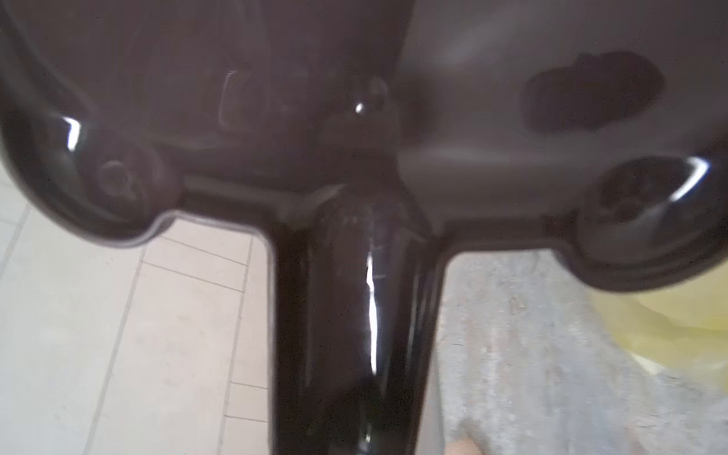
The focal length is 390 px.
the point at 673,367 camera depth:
37 cm
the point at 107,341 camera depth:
38 cm
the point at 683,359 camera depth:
36 cm
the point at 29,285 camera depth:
36 cm
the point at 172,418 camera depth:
38 cm
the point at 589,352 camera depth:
43 cm
